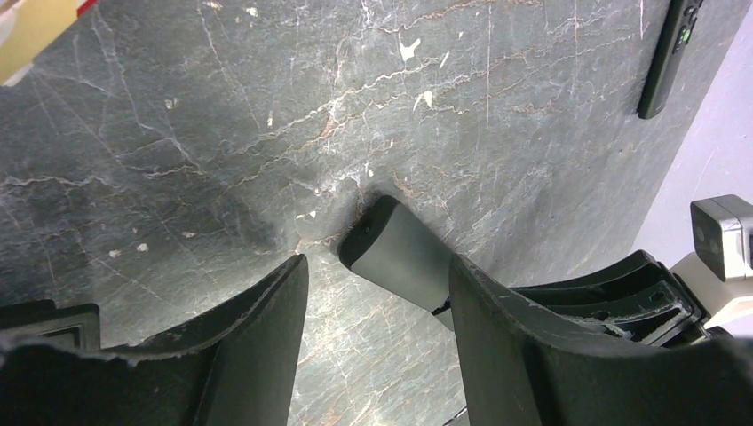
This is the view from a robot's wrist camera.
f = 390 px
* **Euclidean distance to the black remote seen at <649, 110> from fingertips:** 34.2 centimeters
